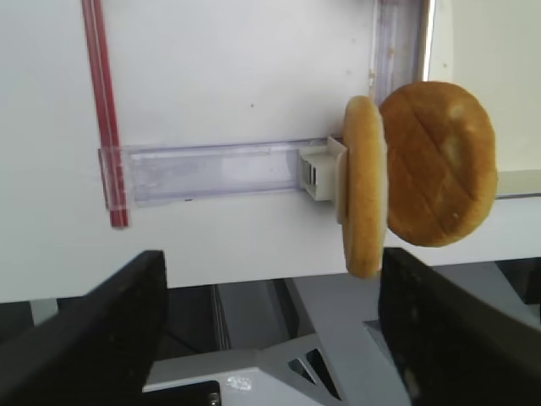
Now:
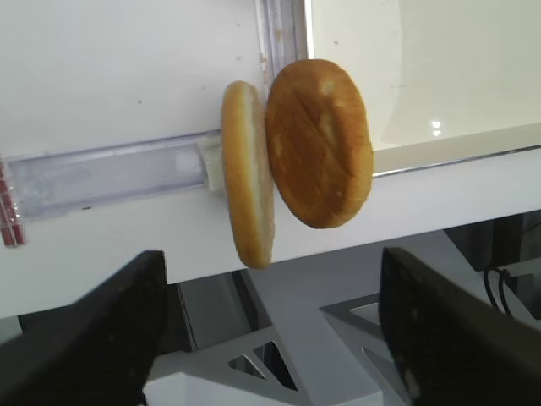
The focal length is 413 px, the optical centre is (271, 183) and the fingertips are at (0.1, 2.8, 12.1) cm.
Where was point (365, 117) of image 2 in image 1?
[494, 144]
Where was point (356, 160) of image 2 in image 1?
[481, 184]
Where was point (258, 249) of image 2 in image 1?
[373, 260]
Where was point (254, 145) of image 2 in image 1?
[386, 161]
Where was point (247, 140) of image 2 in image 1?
[381, 155]
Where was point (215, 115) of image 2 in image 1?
[319, 125]
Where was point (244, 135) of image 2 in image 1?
[379, 150]
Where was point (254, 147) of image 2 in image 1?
[386, 162]
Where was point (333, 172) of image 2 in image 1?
[451, 193]
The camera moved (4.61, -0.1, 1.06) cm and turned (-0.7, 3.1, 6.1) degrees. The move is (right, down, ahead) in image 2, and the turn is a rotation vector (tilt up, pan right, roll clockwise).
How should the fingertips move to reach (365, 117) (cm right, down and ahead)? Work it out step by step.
In image 1: (494, 144)
Lens distortion: small
With the camera's turn undone = (494, 144) rotated by (0.7, -3.1, -6.1) degrees = (461, 118)
Parallax in x = 461 - 365 = 96 px
Pixels from centre = 461 - 271 = 190 px
Depth = (focal length * move right - pixels from centre * move ahead) / parallax = (413 * 4.61 - 190 * 1.06) / 96 = (1903.93 - 201.4) / 96 = 1702.53 / 96 = 17.7 cm
Right of the camera = (x - centre x) * depth / focal length = (365 - 271) * 17.7 / 413 = 4.0 cm
Down from the camera = (y - centre y) * depth / focal length = (117 - 183) * 17.7 / 413 = -2.8 cm
From the fingertips = (right, down, depth) - fingertips = (4.0, -2.8, 17.7) - (0.1, 2.8, 12.1) = (3.9, -5.6, 5.6) cm
Would closing now pinch that exact spot? no
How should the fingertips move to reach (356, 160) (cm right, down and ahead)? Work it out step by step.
In image 1: (481, 184)
Lens distortion: small
With the camera's turn undone = (481, 184) rotated by (0.7, -3.1, -6.1) degrees = (452, 158)
Parallax in x = 452 - 356 = 96 px
Pixels from centre = 452 - 271 = 181 px
Depth = (focal length * move right - pixels from centre * move ahead) / parallax = (413 * 4.61 - 181 * 1.06) / 96 = (1903.93 - 191.86) / 96 = 1712.07 / 96 = 17.8 cm
Right of the camera = (x - centre x) * depth / focal length = (356 - 271) * 17.8 / 413 = 3.7 cm
Down from the camera = (y - centre y) * depth / focal length = (160 - 183) * 17.8 / 413 = -1.0 cm
From the fingertips = (right, down, depth) - fingertips = (3.7, -1.0, 17.8) - (0.1, 2.8, 12.1) = (3.6, -3.8, 5.7) cm
Would closing now pinch that exact spot? no
